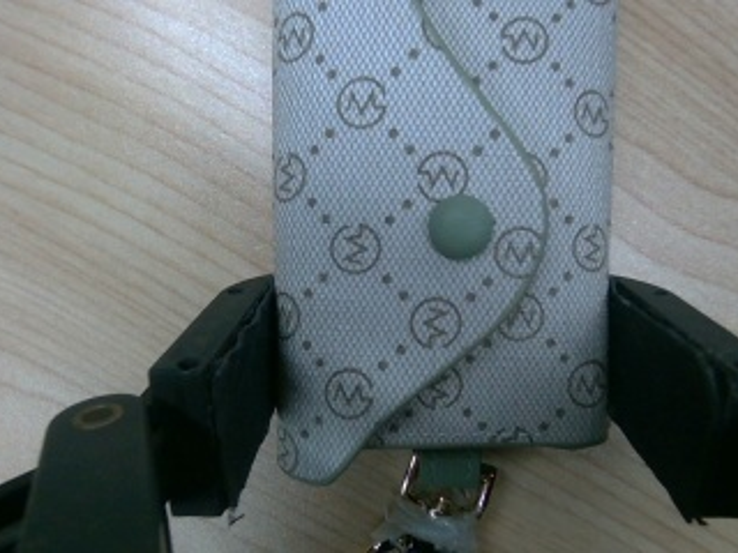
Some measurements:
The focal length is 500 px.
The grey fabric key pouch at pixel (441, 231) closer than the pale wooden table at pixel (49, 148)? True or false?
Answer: True.
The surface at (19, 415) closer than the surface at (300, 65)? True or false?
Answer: False.
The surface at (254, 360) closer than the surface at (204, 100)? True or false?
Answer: True.
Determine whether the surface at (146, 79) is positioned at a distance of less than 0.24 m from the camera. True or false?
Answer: True.
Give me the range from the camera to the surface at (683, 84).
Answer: About 0.104 m.
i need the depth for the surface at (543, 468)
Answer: About 0.109 m.
